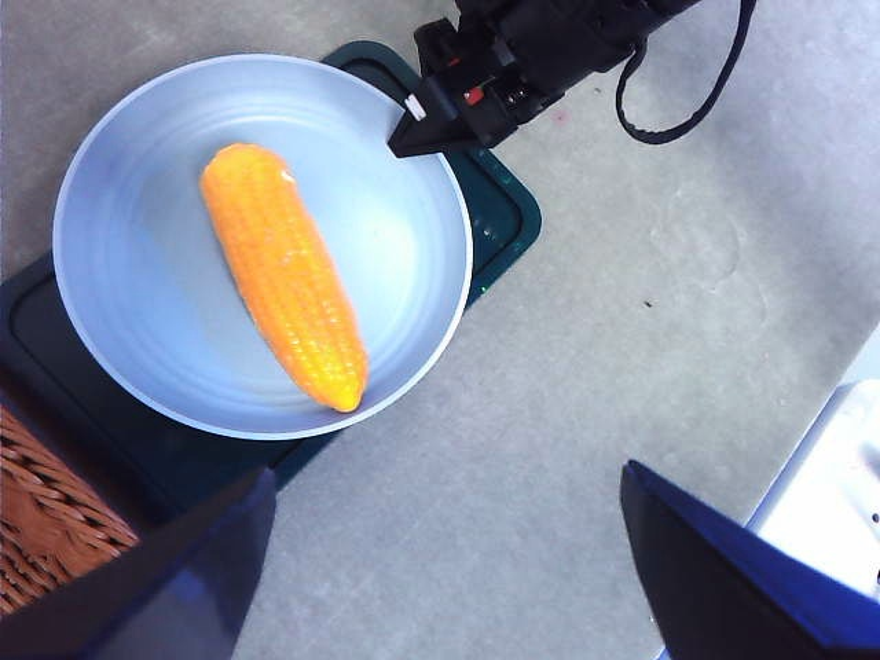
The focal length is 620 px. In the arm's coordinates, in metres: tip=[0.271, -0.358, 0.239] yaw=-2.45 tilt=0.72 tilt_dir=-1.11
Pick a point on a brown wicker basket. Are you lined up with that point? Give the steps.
Brown wicker basket: at (59, 530)
Where the gripper would land, going straight down: (371, 522)
Offset right in the image ≈ -0.126 m
Offset up in the image ≈ -0.005 m
Image right, in the arm's axes = (cos(yaw), sin(yaw)) = (cos(-2.45), sin(-2.45)) = (-0.770, -0.638)
Image up, in the arm's axes = (-sin(yaw), cos(yaw)) = (0.638, -0.770)
Move = offset right × image right + offset up × image up = -0.126 × (-0.770, -0.638) + (-0.005) × (0.638, -0.770) = (0.094, 0.084) m
New position = tip + move = (0.271, -0.358) + (0.094, 0.084) = (0.365, -0.274) m
Distance to move = √(0.094² + 0.084²) = 0.126 m
Lined up (within 0.02 m)? 0.126 ≥ 0.02, so no
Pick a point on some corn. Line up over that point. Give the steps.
Corn: at (277, 253)
Where the gripper would land, going straight down: (371, 522)
Offset right in the image ≈ -0.053 m
Offset up in the image ≈ 0.118 m
Image right, in the arm's axes = (cos(yaw), sin(yaw)) = (cos(-2.45), sin(-2.45)) = (-0.770, -0.638)
Image up, in the arm's axes = (-sin(yaw), cos(yaw)) = (0.638, -0.770)
Move = offset right × image right + offset up × image up = -0.053 × (-0.770, -0.638) + 0.118 × (0.638, -0.770) = (0.116, -0.057) m
New position = tip + move = (0.271, -0.358) + (0.116, -0.057) = (0.387, -0.415) m
Distance to move = √(0.116² + (-0.057)²) = 0.129 m
Lined up before moving (within 0.02 m)? 0.129 ≥ 0.02, so no
